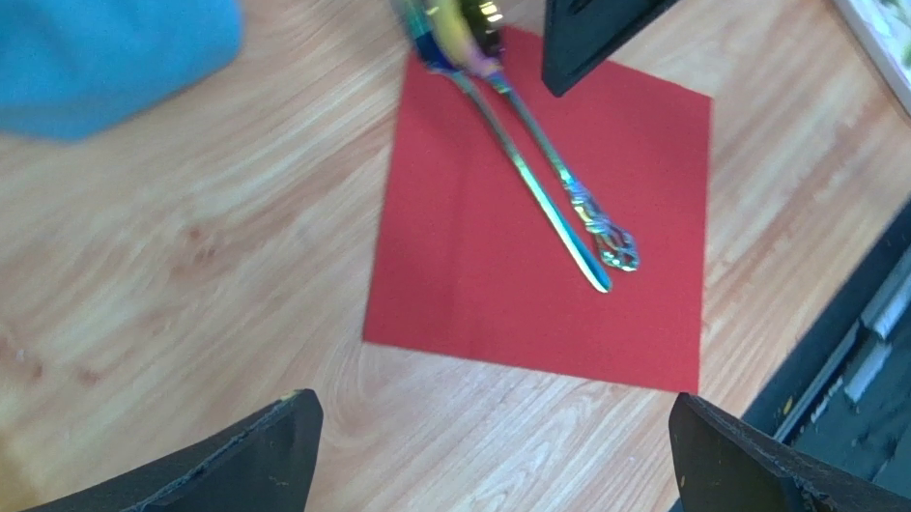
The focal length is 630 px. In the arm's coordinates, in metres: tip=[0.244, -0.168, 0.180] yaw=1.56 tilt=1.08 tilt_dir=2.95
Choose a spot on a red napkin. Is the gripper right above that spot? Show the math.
Red napkin: pixel (482, 295)
Going straight down, the gripper lands at: (382, 429)
Error right in the image ~ 0.051 m
Error up in the image ~ 0.074 m
Image right, in the arm's axes = (cos(yaw), sin(yaw)) = (cos(1.56), sin(1.56)) = (0.011, 1.000)
Image up, in the arm's axes = (-sin(yaw), cos(yaw)) = (-1.000, 0.011)
Move = error right * image right + error up * image up = 0.051 * (0.011, 1.000) + 0.074 * (-1.000, 0.011) = (-0.073, 0.052) m
Target = tip + move = (0.244, -0.168) + (-0.073, 0.052) = (0.171, -0.116) m
Distance to move = sqrt((-0.073)**2 + 0.052**2) = 0.090 m
Lined up (within 0.02 m)? 0.090 >= 0.02, so no
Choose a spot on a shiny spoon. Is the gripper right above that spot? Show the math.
Shiny spoon: pixel (465, 14)
Going straight down, the gripper lands at: (382, 429)
Error right in the image ~ 0.030 m
Error up in the image ~ 0.219 m
Image right, in the arm's axes = (cos(yaw), sin(yaw)) = (cos(1.56), sin(1.56)) = (0.011, 1.000)
Image up, in the arm's axes = (-sin(yaw), cos(yaw)) = (-1.000, 0.011)
Move = error right * image right + error up * image up = 0.030 * (0.011, 1.000) + 0.219 * (-1.000, 0.011) = (-0.219, 0.032) m
Target = tip + move = (0.244, -0.168) + (-0.219, 0.032) = (0.025, -0.136) m
Distance to move = sqrt((-0.219)**2 + 0.032**2) = 0.221 m
Lined up (within 0.02 m)? 0.221 >= 0.02, so no
